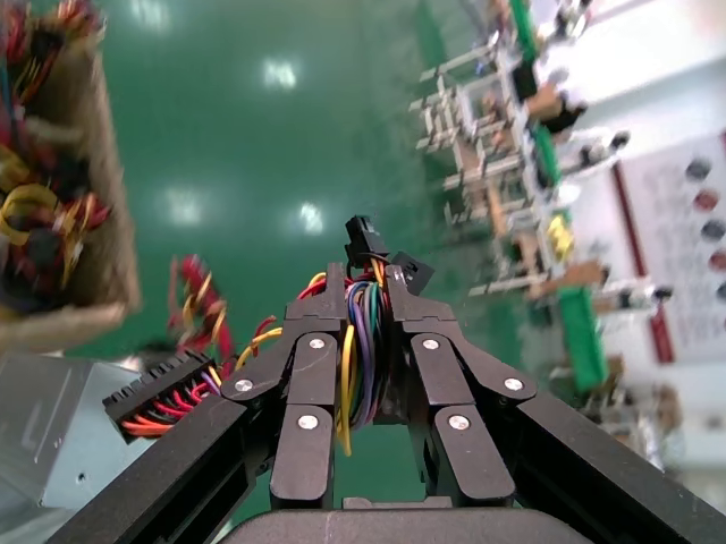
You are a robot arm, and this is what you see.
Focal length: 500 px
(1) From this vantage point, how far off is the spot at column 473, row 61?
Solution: 441.1 cm from the camera.
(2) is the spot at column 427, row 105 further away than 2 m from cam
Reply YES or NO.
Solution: YES
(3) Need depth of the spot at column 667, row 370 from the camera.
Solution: 548.1 cm.
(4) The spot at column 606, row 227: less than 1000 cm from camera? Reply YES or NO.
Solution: YES
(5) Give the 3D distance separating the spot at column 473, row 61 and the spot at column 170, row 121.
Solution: Close to 339.4 cm.
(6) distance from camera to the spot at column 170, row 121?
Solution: Roughly 175.1 cm from the viewpoint.
